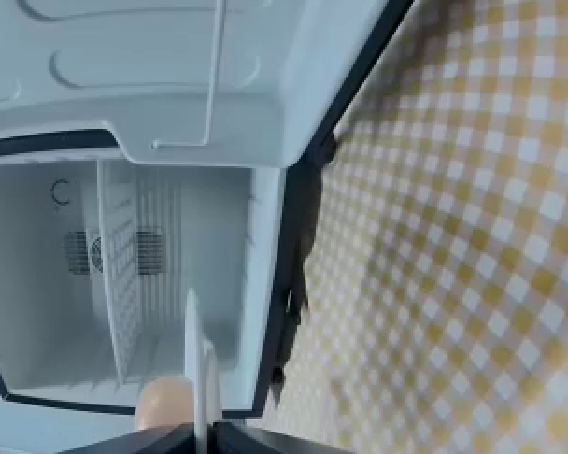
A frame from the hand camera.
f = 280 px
Would you say the egg sits under 0.073 m away from the camera? Reply YES or NO.
NO
Estimate the distance between the camera and the point at (230, 378). No need to be exact.
The camera is 0.43 m from the point at (230, 378).
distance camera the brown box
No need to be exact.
I can't find the brown box in this picture.
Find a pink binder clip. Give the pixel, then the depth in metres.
I don't see a pink binder clip.
